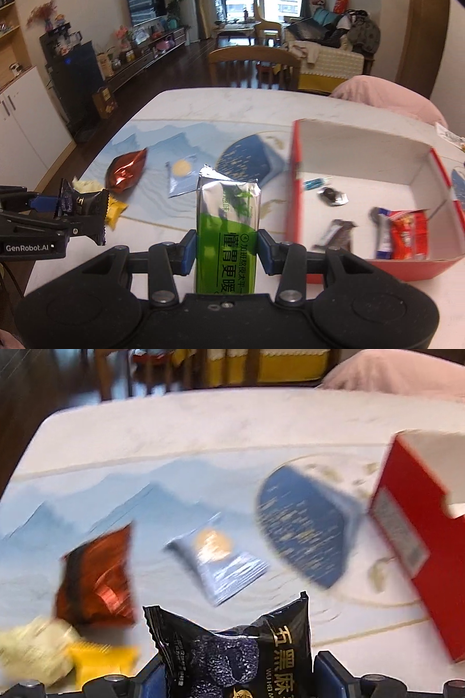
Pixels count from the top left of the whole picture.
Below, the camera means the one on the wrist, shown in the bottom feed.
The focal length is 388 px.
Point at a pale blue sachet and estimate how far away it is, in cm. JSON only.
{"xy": [218, 561], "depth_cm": 35.5}
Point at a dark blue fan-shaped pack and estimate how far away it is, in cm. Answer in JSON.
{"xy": [309, 527], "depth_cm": 41.1}
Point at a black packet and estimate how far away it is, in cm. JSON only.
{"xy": [236, 672], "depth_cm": 13.2}
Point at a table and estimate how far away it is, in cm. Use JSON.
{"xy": [156, 424], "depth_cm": 52.7}
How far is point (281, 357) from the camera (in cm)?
184.0
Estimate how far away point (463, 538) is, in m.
0.286
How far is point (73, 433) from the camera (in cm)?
50.4
